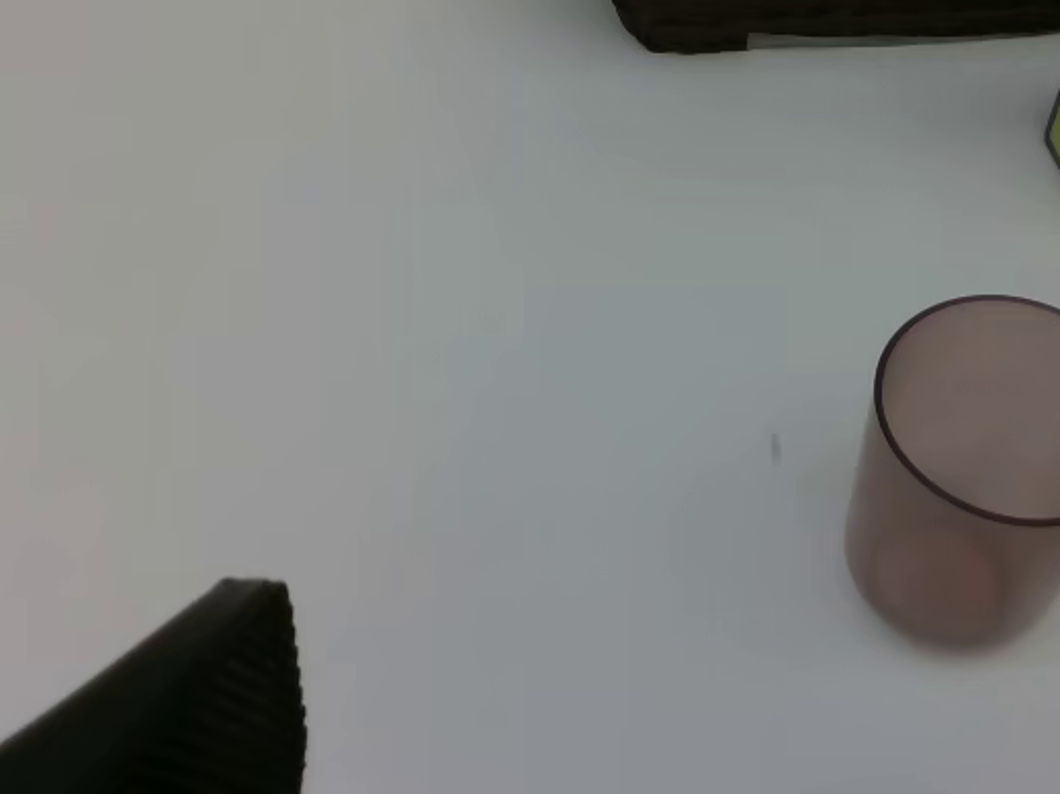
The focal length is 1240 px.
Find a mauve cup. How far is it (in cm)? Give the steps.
Location: (1011, 426)
Opposite edges: (968, 643), (1035, 302)
Span in the image = √((1035 − 968)² + (643 − 302)²) = 348 px
True span ≈ 9.9 cm
Distance from the camera = focal length × true span / span in the image = 1240 × 9.9 / 348 = 35.3 cm
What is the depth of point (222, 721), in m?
0.094
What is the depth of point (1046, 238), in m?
0.473
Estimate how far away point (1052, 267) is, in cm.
46.4
